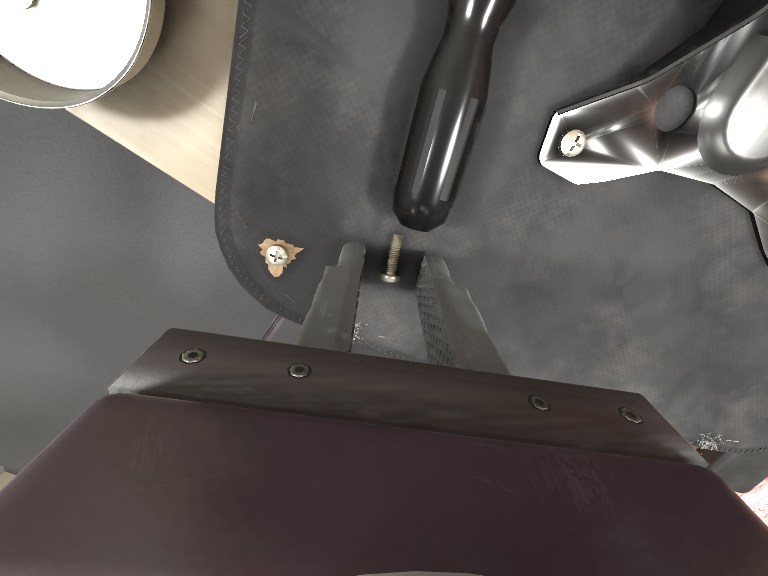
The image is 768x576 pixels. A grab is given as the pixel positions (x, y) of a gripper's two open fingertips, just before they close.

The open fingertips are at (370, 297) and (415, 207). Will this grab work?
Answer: Yes

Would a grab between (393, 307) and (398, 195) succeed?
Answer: Yes

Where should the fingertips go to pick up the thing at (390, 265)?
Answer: [[361, 253], [421, 257]]

